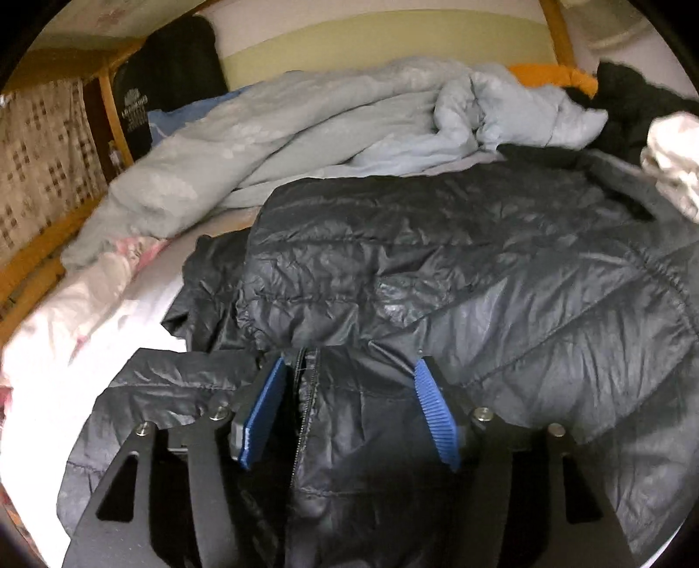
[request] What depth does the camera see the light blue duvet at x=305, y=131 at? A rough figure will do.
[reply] Roughly 19 inches.
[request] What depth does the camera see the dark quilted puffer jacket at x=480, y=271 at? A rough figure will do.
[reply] Roughly 6 inches.
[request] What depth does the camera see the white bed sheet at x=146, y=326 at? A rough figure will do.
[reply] Roughly 11 inches.
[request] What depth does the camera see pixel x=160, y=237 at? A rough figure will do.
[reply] Roughly 21 inches.
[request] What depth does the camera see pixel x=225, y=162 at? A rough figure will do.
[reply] Roughly 19 inches.
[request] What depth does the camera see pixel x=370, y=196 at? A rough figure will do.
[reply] Roughly 8 inches.
